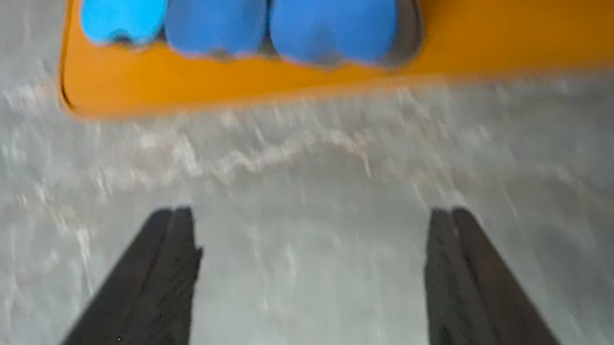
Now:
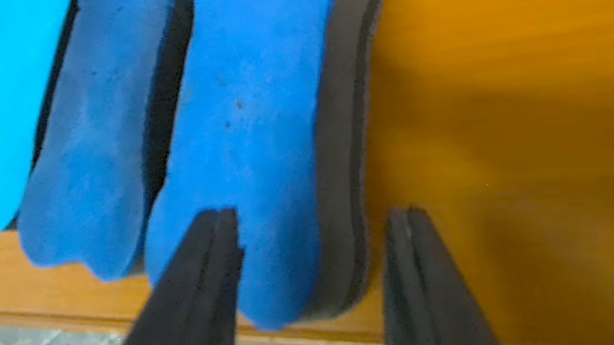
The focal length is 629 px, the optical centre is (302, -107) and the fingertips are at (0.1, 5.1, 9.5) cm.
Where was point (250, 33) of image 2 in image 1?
out of view
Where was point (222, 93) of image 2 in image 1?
out of view
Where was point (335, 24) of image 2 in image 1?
out of view
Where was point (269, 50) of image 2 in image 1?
out of view
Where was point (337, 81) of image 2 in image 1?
out of view
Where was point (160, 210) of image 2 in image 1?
[278, 4]
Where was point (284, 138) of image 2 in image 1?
out of view
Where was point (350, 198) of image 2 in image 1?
out of view
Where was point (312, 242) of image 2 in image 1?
[391, 12]
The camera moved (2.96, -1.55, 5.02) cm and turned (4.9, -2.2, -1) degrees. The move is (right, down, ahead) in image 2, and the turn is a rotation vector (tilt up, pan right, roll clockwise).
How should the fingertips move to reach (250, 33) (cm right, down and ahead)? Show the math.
In image 1: out of view, so can't triangulate
Depth by eye ≈ 12.2 cm
Right of the camera ≈ -1.0 cm
Down from the camera ≈ 2.5 cm
Offset = (right, down, depth) - fingertips = (-1.0, 2.5, 12.2) - (0.1, 5.1, 9.5) = (-1.1, -2.6, 2.7) cm
Would closing now pinch that exact spot? no
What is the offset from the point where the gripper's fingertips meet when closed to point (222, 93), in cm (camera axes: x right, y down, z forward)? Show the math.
In image 1: out of view, so can't triangulate
Depth by eye ≈ 11.8 cm
Right of the camera ≈ -1.5 cm
Down from the camera ≈ 3.5 cm
Offset = (right, down, depth) - fingertips = (-1.5, 3.5, 11.8) - (0.1, 5.1, 9.5) = (-1.6, -1.6, 2.3) cm
Would closing now pinch that exact spot? no
